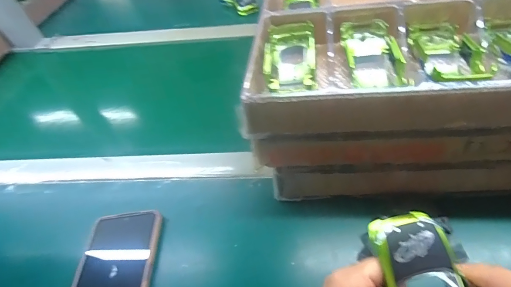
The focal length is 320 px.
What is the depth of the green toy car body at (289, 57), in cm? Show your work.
Edges: (289, 23), (289, 92)
Physical size: about 7.9 cm
Size in pixels = 92 - 23 = 69 px
Distance from the camera = focal length * physical size / size in pixels = 320 * 7.9 / 69 = 36.6 cm
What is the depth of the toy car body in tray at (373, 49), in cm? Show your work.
Edges: (373, 18), (373, 87)
Physical size: about 7.7 cm
Size in pixels = 87 - 18 = 69 px
Distance from the camera = focal length * physical size / size in pixels = 320 * 7.7 / 69 = 35.7 cm
